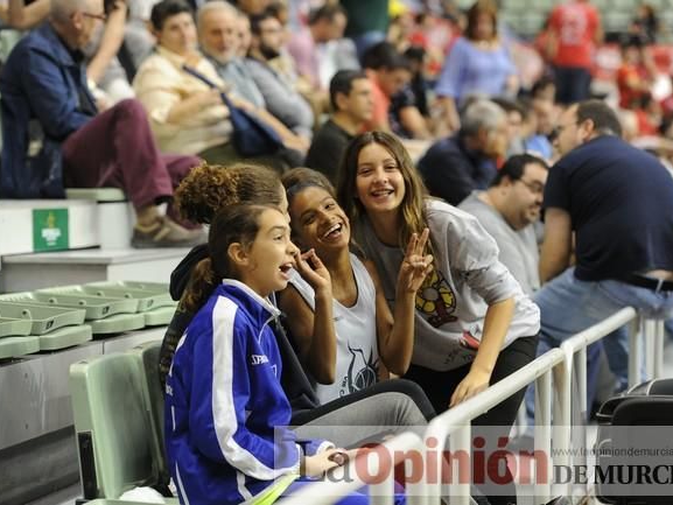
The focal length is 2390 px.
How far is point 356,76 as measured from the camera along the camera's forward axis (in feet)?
35.8

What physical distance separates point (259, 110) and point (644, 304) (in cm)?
370

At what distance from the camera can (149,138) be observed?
31.1 feet

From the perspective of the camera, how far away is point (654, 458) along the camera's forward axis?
228 inches

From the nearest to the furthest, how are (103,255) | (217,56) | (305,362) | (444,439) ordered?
(444,439) → (305,362) → (103,255) → (217,56)

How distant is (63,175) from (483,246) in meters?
3.92

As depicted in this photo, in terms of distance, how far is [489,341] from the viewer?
6.32m

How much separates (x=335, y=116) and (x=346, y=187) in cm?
434

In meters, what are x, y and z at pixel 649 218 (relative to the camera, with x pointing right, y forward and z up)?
(1.14, 8.70, 0.12)

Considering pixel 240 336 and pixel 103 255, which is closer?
pixel 240 336

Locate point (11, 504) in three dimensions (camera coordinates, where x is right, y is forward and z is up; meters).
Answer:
(-0.84, 6.13, -0.65)

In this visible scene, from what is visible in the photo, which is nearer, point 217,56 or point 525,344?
point 525,344

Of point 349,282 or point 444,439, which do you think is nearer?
point 444,439

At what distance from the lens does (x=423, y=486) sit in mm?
4410

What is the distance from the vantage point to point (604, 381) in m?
10.5

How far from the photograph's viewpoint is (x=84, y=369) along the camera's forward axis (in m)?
5.28

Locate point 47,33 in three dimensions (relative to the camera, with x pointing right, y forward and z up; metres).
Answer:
(-1.19, 9.84, 0.90)

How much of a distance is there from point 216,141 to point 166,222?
4.69 ft

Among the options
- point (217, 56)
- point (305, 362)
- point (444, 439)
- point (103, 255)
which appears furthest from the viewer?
point (217, 56)

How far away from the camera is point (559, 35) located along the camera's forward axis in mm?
22235

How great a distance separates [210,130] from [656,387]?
190 inches

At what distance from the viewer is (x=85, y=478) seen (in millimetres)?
5340

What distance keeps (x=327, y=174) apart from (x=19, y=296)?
3.43m
